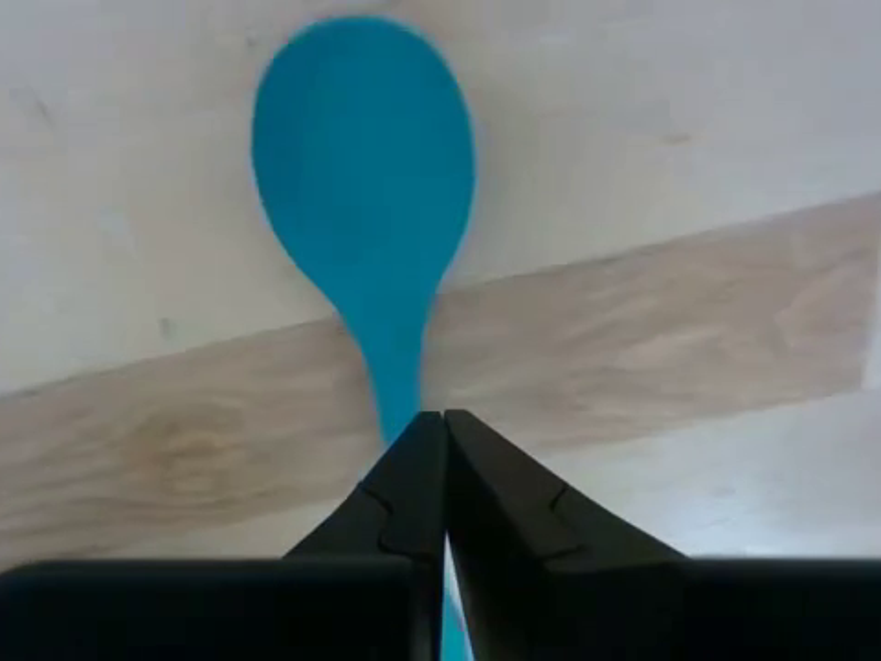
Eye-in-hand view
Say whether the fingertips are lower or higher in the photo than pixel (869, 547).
In the photo, the fingertips appear higher than pixel (869, 547).
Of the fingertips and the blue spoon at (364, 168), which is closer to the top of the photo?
The blue spoon at (364, 168) is nearer the top of the photo than the fingertips.
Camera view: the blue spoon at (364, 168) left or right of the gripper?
From what I can see, left.
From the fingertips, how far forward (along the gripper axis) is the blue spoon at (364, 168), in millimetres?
About 14 millimetres, forward only.
